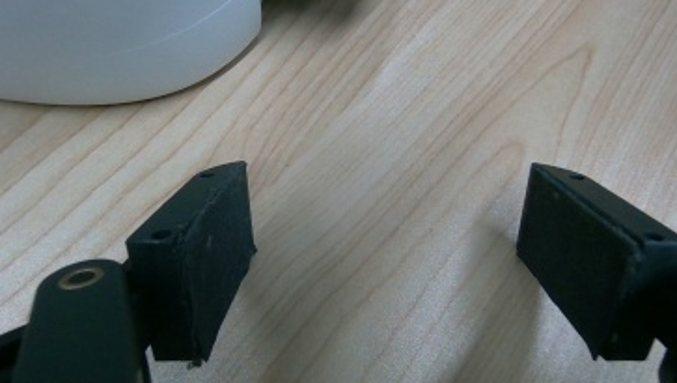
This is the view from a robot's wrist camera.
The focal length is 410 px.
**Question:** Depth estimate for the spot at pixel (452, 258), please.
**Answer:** 0.102 m

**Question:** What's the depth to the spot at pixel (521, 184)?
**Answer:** 0.110 m

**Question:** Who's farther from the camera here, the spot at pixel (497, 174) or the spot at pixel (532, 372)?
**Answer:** the spot at pixel (497, 174)

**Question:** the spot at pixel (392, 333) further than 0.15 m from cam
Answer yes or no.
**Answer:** no

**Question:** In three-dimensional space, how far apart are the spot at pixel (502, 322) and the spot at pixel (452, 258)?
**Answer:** 0.019 m

